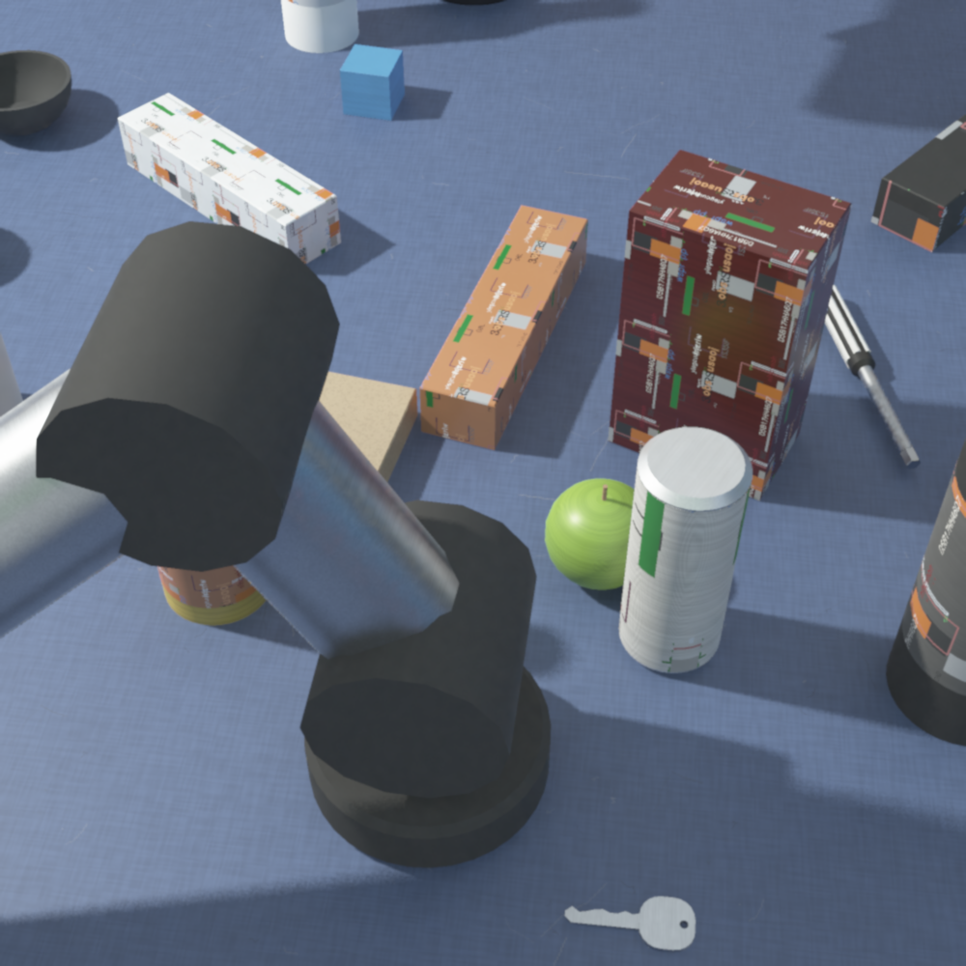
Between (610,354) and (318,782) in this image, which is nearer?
(318,782)

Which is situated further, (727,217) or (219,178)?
(219,178)

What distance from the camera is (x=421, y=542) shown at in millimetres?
593

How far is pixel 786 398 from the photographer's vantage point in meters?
0.781

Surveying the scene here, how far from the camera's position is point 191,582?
740 millimetres

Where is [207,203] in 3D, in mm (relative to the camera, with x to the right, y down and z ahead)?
(-191, -194, 996)

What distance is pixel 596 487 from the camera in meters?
0.760

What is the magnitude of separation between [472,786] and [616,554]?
6.69 inches

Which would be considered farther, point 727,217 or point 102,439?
point 727,217

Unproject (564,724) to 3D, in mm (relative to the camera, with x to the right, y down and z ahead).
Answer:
(41, 122, 723)

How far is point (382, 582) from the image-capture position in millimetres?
572

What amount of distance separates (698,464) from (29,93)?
27.22 inches

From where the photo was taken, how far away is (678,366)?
2.587 feet

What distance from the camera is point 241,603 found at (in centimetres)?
76.0

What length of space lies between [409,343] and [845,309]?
27.9 centimetres

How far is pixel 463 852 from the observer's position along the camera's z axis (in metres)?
0.660

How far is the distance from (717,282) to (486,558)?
8.30 inches
